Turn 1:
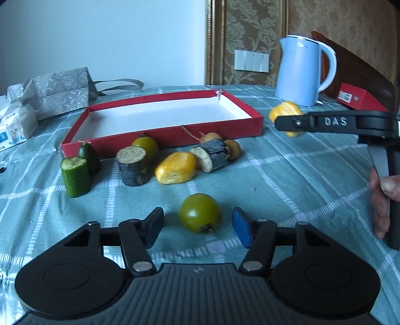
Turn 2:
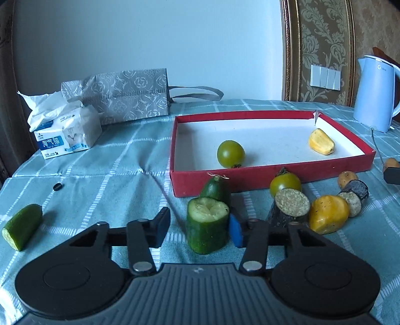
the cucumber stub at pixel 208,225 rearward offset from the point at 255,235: 4.8 cm
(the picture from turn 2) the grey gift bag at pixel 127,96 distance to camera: 41.3 cm
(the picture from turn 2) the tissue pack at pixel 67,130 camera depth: 29.0 cm
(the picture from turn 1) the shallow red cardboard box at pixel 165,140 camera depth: 25.7 cm
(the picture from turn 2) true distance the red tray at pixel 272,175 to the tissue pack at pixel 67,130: 35.3 cm
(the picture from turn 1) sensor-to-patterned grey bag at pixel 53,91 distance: 37.6 cm
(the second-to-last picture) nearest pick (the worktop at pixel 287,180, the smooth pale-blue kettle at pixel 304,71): the worktop
